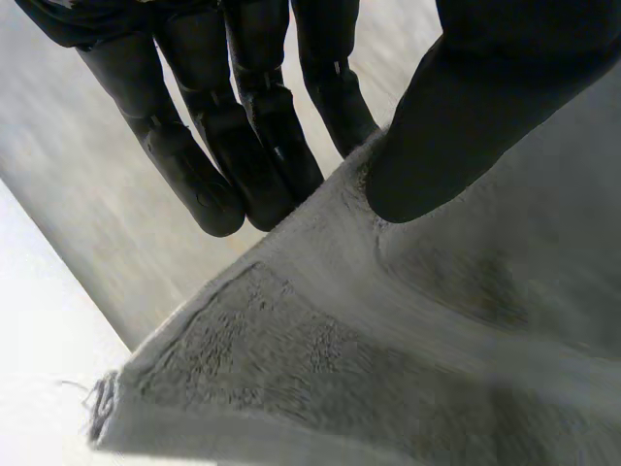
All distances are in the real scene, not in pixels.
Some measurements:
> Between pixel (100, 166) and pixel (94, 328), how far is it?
259 mm
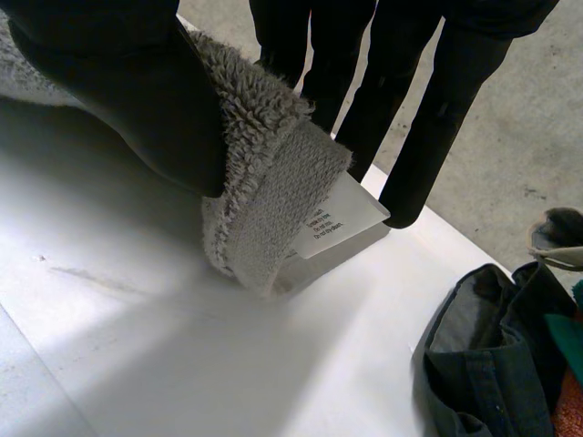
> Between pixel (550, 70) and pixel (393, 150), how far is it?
226 mm
